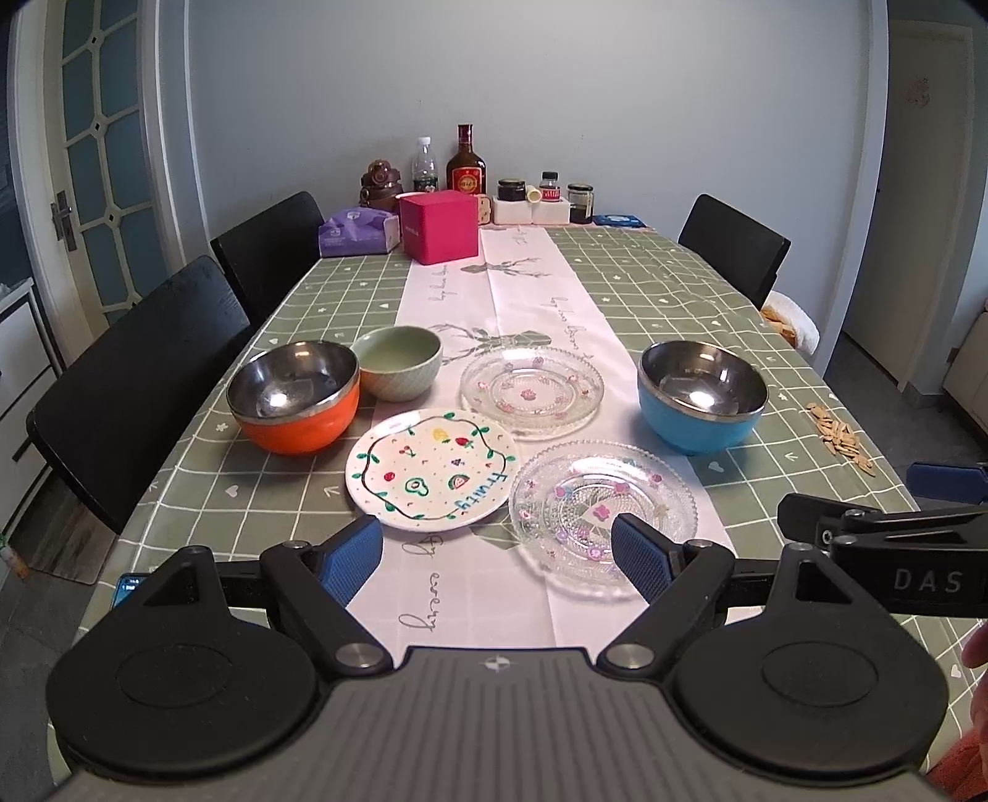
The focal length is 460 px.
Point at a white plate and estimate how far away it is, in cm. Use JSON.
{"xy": [431, 477], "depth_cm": 38.3}
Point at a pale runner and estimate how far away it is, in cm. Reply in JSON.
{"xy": [525, 290], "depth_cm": 72.1}
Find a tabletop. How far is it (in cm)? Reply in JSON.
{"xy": [649, 290], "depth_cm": 73.2}
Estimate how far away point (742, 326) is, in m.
0.635
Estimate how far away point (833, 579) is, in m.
0.071
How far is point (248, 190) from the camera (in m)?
1.041
